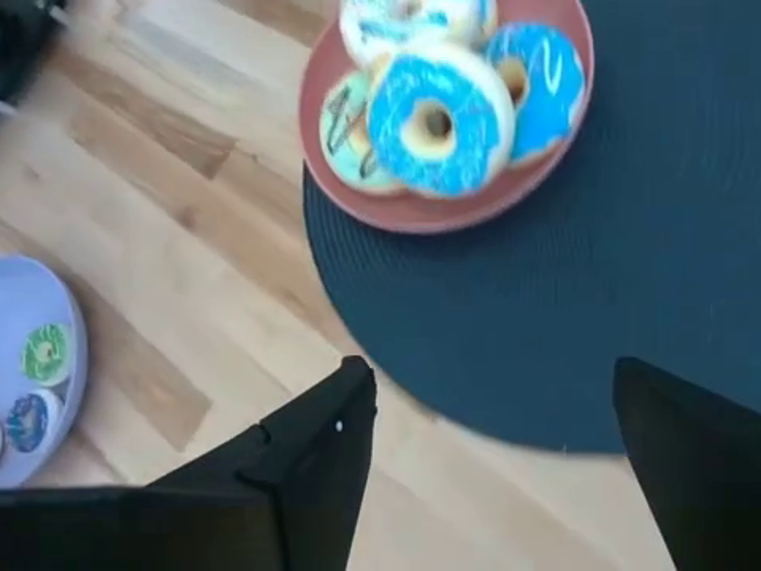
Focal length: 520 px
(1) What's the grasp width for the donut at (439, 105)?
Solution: About 0.078 metres across.
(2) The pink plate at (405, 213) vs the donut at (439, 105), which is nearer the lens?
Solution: the donut
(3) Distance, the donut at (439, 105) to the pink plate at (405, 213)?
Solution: Estimated: 0.075 metres.
